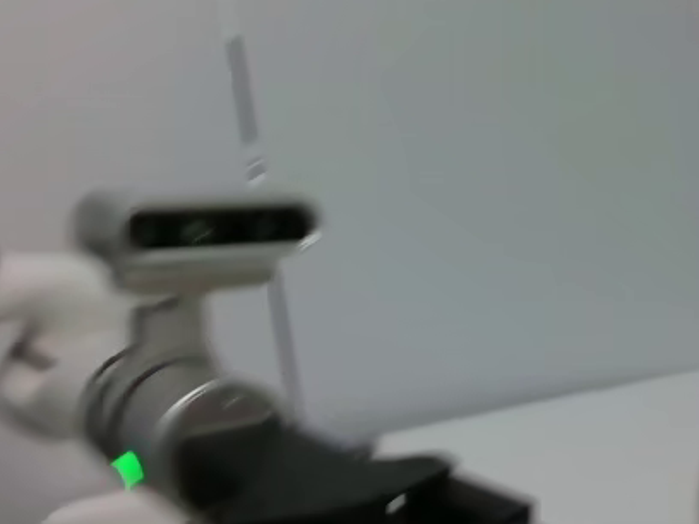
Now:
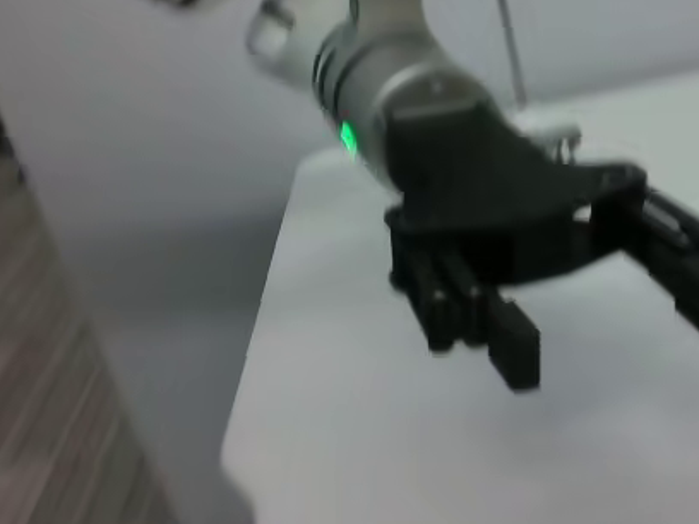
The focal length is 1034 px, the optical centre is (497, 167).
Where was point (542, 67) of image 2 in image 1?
[322, 410]
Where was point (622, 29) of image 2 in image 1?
[404, 372]
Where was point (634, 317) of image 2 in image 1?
out of view
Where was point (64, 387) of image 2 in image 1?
out of view
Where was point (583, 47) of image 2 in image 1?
[365, 389]
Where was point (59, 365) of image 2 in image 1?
out of view
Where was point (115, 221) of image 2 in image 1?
out of view
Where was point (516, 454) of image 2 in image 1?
out of view
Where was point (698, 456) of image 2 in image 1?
out of view
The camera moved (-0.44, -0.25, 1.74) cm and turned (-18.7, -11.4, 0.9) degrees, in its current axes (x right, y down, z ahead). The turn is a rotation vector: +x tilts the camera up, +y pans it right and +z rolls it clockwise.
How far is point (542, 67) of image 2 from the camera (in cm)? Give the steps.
Match in image 1: (322, 410)
Lens distortion: small
With the camera's turn undone = (322, 410) rotated by (18.7, 11.4, -0.9) degrees = (534, 67)
Shift in x = 534 - 542 = -8 px, too small to triangulate
Depth ≈ 86.7 cm
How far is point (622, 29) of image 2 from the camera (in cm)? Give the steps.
Match in image 1: (404, 372)
Lens distortion: small
With the camera's turn undone = (404, 372) rotated by (18.7, 11.4, -0.9) degrees = (613, 30)
Shift in x = 613 - 622 = -9 px, too small to triangulate
Depth ≈ 85.6 cm
